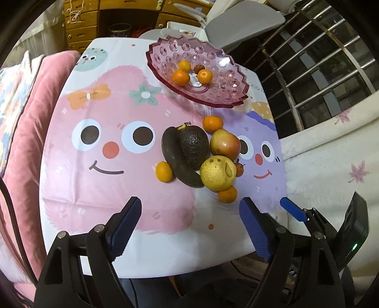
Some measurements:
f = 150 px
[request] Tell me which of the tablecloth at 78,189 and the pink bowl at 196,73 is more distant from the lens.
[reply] pink bowl
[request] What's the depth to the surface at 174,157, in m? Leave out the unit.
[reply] 0.256
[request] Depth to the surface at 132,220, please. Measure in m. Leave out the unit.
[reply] 0.095
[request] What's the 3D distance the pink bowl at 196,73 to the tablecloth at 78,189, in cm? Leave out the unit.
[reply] 41.5
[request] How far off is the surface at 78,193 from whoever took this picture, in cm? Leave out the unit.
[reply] 20.9
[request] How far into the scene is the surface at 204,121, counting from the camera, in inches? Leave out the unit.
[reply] 12.2
